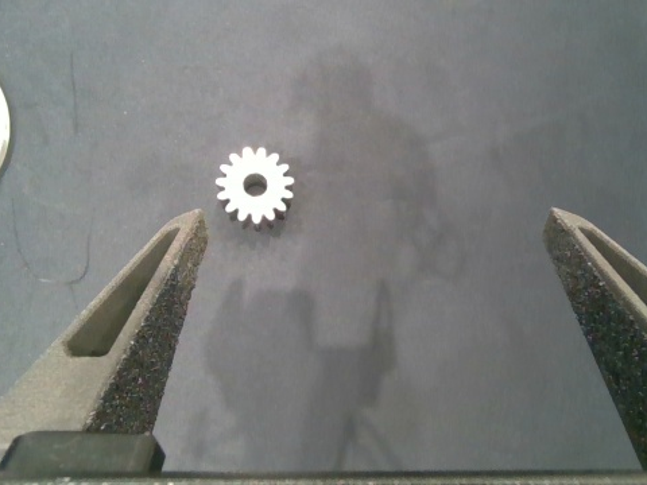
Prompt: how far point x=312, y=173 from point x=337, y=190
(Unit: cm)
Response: 2.3 cm or so.

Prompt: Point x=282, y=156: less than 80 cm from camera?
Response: yes

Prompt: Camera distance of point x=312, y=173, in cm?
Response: Roughly 32.9 cm.

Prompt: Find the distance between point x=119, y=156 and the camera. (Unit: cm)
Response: It's roughly 31.3 cm from the lens.

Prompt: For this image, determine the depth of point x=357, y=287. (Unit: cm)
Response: That's 32.4 cm.

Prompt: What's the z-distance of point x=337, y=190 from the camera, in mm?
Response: Depth: 330 mm.

